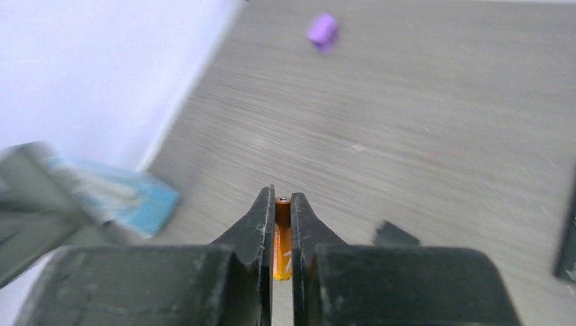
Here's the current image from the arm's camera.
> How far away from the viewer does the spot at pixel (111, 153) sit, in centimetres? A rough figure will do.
67 centimetres
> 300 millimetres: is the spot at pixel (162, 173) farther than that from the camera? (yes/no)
yes
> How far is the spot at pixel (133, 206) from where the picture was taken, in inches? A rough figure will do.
21 inches
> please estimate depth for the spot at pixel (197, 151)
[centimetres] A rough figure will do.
61 centimetres
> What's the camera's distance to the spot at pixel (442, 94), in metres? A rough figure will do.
0.46 metres
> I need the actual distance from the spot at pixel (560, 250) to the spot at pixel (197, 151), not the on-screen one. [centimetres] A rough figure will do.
59 centimetres
